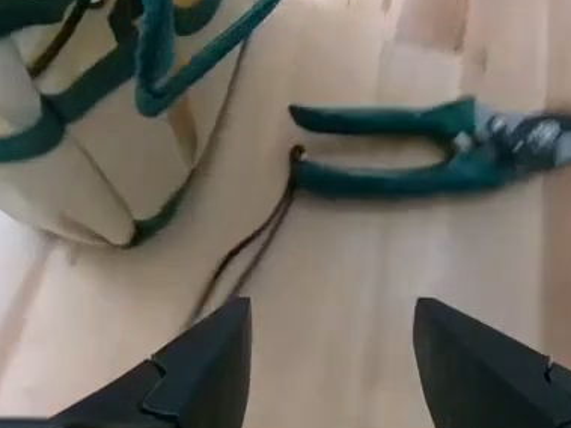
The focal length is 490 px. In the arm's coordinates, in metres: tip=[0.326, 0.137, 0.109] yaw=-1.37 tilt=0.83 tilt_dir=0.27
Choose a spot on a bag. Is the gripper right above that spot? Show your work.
Bag: pixel (51, 86)
Spot straight below the gripper: (334, 408)
Offset right in the picture ≈ -0.072 m
Offset up in the picture ≈ 0.063 m
Picture right, in the arm's axes = (cos(yaw), sin(yaw)) = (cos(-1.37), sin(-1.37)) = (0.199, -0.980)
Picture up, in the arm's axes = (-sin(yaw), cos(yaw)) = (0.980, 0.199)
Move = offset right × picture right + offset up × picture up = -0.072 × (0.199, -0.980) + 0.063 × (0.980, 0.199) = (0.047, 0.083) m
Goal = tip + move = (0.326, 0.137) + (0.047, 0.083) = (0.373, 0.220) m
Length of the move = √(0.047² + 0.083²) = 0.095 m
Lined up (within 0.02 m)? 0.095 ≥ 0.02, so no
